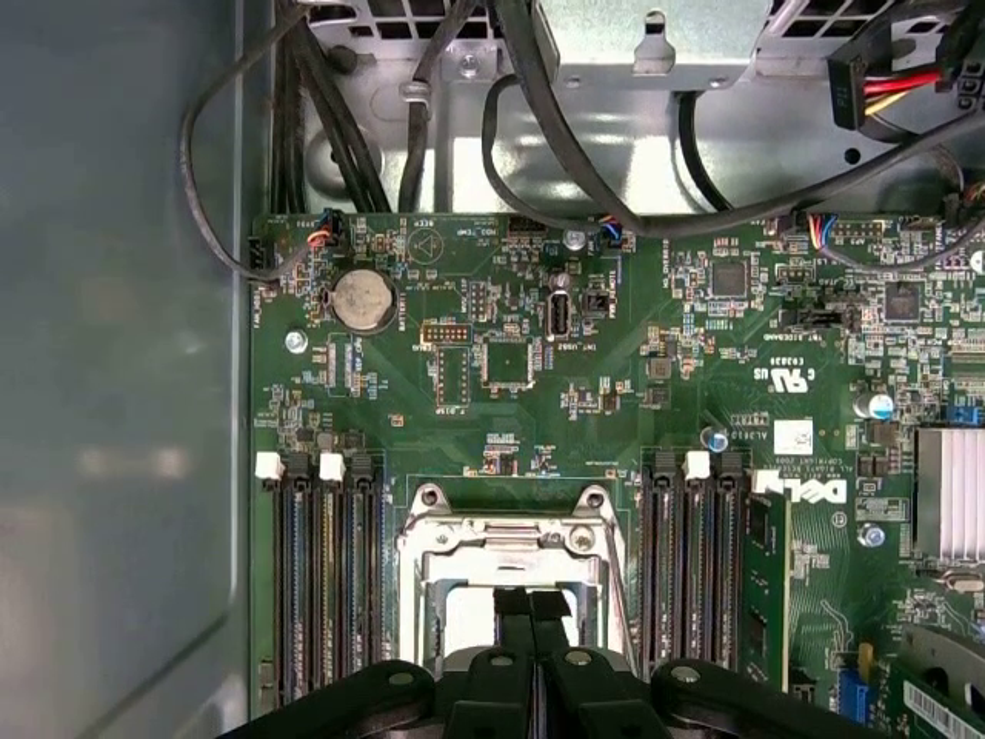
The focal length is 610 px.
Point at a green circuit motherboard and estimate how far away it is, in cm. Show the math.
Location: (511, 362)
Opposite edges: (258, 461), (915, 474)
Size in the image = √((915 - 258)² + (474 - 461)²) = 657 px
Actual size ≈ 21.6 cm
Distance from the camera = focal length × actual size / size in the image = 610 × 21.6 / 657 = 20.1 cm
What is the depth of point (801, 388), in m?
0.203
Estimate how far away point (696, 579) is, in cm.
20.2
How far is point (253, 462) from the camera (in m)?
0.208
